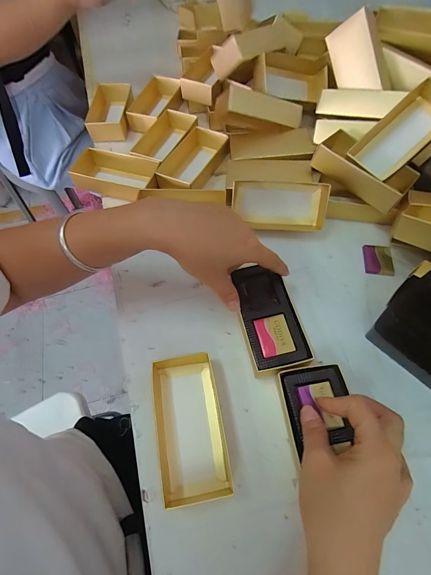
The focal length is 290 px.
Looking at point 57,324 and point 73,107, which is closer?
point 73,107

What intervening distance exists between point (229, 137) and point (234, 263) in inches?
10.22

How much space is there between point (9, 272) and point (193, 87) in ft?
1.23

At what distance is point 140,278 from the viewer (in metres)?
0.35

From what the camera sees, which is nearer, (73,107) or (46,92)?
(46,92)

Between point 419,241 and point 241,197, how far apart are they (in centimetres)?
20.7

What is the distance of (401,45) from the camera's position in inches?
15.07

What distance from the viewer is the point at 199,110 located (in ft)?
1.63

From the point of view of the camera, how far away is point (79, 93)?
834mm

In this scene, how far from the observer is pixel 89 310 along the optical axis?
1.12 metres

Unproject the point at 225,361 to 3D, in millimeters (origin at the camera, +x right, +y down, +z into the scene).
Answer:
(11, 77, 300)

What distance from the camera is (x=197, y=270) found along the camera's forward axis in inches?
9.78

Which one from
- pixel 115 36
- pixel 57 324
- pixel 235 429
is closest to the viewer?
pixel 235 429

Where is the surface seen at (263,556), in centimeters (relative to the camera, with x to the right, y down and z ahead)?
(3.8, 21.3, 22.7)

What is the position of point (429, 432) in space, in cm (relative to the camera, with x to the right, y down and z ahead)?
(19.7, 13.4, 26.4)

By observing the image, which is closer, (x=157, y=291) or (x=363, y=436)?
(x=363, y=436)

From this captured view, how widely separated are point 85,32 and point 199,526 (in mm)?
976

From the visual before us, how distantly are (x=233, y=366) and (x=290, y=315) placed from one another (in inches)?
3.11

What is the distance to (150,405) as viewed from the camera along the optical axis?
280mm

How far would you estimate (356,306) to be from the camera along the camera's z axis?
329 mm

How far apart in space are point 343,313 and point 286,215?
14.4 cm

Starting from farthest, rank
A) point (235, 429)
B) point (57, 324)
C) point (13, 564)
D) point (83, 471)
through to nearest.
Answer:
point (57, 324)
point (83, 471)
point (235, 429)
point (13, 564)

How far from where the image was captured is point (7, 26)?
46.3cm
